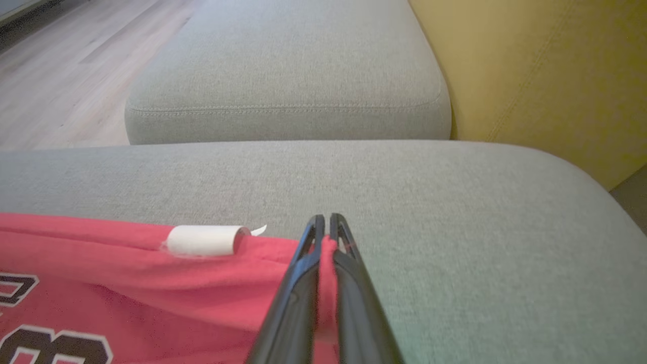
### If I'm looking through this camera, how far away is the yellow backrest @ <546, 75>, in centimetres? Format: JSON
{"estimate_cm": 27.7}

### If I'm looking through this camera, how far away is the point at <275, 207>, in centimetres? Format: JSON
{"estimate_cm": 20.8}

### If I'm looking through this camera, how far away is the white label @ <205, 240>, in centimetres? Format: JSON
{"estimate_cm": 12.7}

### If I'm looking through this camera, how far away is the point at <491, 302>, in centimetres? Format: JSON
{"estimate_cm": 16.1}

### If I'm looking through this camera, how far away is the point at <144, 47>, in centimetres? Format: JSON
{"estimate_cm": 129.2}

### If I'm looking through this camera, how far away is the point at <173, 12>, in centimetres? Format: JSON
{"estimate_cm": 158.3}

